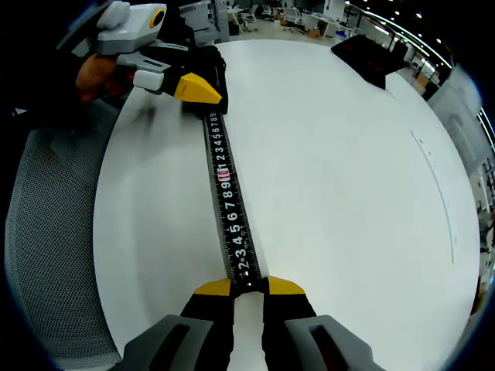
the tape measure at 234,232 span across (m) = 0.021
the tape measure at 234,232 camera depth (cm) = 11.6
